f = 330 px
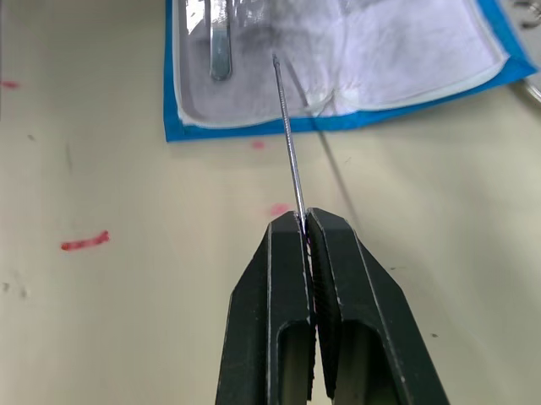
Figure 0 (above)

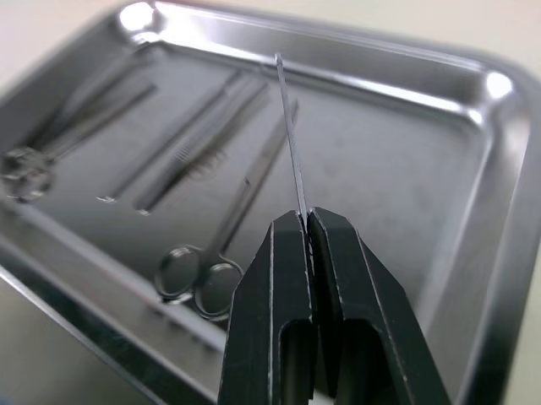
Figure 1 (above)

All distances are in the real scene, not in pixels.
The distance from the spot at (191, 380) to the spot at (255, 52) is 0.203 meters.
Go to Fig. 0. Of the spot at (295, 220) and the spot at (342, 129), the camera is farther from the spot at (342, 129).
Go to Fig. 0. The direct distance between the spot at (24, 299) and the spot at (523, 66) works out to 0.250 meters.
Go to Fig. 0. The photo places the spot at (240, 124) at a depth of 0.159 meters.
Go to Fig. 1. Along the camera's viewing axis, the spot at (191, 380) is 0.111 meters out.
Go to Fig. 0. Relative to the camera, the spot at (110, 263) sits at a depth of 0.138 meters.
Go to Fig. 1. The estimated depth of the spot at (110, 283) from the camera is 0.141 meters.
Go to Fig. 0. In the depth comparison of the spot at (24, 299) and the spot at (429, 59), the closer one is the spot at (24, 299).
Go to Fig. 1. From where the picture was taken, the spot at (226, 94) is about 0.211 meters away.
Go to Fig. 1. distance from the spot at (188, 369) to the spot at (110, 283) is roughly 0.053 meters
